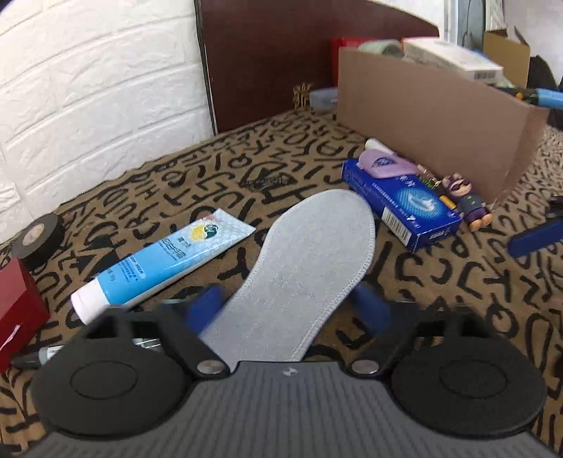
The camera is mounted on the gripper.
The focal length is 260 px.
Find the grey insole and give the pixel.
(309,257)
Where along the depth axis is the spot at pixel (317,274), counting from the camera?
approx. 14.1 cm
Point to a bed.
This photo doesn't show any bed.
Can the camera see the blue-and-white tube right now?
yes
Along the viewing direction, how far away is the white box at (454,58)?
approx. 18.9 cm
